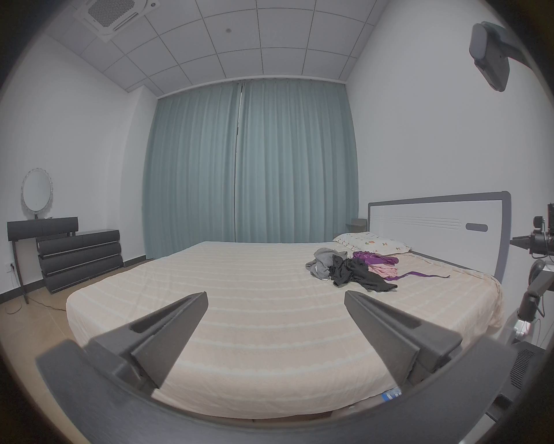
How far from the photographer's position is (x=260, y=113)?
185.2 cm

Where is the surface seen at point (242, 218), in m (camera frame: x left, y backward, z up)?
(0.448, -1.937, 0.044)

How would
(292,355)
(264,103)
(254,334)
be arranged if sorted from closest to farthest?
(292,355) → (254,334) → (264,103)

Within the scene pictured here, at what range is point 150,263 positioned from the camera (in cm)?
78.9

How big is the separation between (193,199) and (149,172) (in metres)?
1.025

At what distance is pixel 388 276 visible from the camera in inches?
24.42

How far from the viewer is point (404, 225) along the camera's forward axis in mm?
1045

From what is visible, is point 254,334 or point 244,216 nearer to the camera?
point 254,334

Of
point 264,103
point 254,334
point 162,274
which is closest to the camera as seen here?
point 254,334

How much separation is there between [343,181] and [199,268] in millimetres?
1960

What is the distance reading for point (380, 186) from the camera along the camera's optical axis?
55.92 inches

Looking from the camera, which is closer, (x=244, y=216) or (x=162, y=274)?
(x=162, y=274)

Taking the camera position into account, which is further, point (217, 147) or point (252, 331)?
point (217, 147)

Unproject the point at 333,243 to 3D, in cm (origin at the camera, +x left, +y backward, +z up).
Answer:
(-61.2, -154.5, -23.5)

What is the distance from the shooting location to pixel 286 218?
1.941m

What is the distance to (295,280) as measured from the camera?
69.2 cm

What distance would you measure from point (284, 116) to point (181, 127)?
1609 mm

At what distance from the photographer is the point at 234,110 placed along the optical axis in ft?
6.053

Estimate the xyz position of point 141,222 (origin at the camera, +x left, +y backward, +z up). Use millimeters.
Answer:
(2200, -1927, -12)

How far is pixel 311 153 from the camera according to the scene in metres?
1.891

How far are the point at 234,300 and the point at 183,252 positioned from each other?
912 mm

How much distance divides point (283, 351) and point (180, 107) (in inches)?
123.28

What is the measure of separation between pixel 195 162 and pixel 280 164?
1.208m
